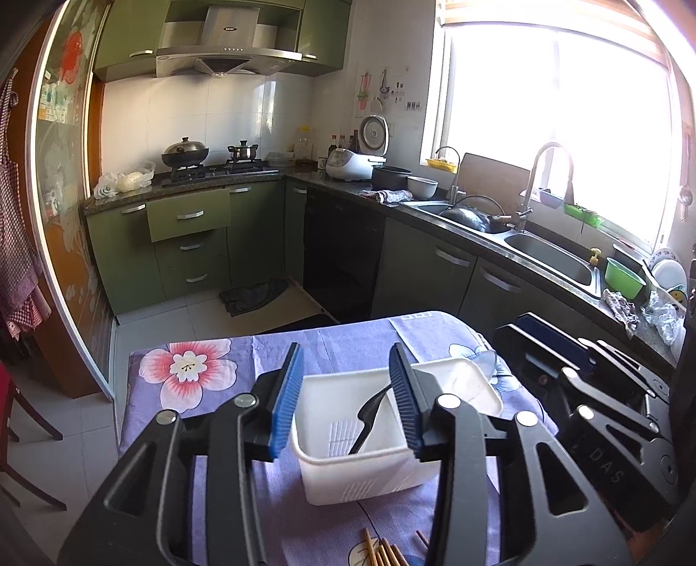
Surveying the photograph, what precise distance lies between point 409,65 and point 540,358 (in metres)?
1.827

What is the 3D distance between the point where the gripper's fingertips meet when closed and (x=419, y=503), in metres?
0.229

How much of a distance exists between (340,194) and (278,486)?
1142mm

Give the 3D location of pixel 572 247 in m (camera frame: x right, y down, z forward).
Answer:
(0.982, -0.164, 0.845)

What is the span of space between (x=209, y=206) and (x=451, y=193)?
1263 mm

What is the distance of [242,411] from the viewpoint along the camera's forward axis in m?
0.071

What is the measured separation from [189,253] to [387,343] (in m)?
1.435

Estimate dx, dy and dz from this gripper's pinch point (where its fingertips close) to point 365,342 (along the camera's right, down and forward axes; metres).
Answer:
(0.033, 0.061, 0.307)

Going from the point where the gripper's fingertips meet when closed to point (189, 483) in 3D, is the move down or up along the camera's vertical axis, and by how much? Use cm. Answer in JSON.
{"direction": "down", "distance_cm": 2.5}

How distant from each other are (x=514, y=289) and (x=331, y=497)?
27.58 inches

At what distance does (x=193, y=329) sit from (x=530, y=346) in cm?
166.2

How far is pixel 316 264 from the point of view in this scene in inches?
60.34

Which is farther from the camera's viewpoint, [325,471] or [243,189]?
[243,189]

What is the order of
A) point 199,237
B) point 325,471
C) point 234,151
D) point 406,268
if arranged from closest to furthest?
1. point 325,471
2. point 406,268
3. point 199,237
4. point 234,151

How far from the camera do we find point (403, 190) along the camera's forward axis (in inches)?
46.17

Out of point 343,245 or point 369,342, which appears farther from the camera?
point 343,245

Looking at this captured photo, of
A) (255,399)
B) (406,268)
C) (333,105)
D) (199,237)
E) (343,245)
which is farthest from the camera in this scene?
(333,105)

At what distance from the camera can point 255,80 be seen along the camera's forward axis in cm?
155.8

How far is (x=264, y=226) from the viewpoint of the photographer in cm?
165.1

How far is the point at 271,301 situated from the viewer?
1752 millimetres

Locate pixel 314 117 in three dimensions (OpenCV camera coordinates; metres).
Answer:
(-0.264, -1.414, 1.938)

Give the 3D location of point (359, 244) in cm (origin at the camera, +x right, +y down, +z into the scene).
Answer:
(6.2, -17.8, 117.5)

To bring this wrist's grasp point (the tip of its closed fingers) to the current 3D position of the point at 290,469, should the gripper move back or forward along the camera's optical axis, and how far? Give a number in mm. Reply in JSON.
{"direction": "forward", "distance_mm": 109}

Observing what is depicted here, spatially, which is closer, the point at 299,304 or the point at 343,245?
the point at 343,245

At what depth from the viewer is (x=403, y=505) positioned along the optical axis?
0.208 m

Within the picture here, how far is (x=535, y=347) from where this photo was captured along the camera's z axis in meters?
0.107

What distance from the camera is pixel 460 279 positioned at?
0.804m
